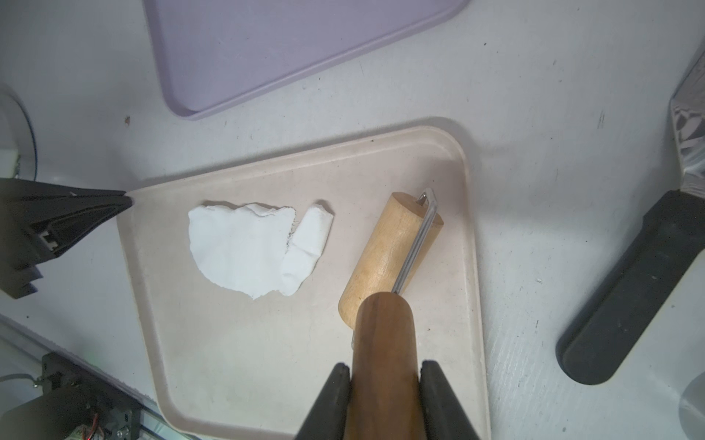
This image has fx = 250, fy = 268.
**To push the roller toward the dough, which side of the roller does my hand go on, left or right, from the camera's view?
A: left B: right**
B

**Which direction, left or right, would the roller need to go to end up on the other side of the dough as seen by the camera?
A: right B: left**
B

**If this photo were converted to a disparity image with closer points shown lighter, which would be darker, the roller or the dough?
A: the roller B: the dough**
B

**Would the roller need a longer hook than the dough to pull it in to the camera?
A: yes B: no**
B

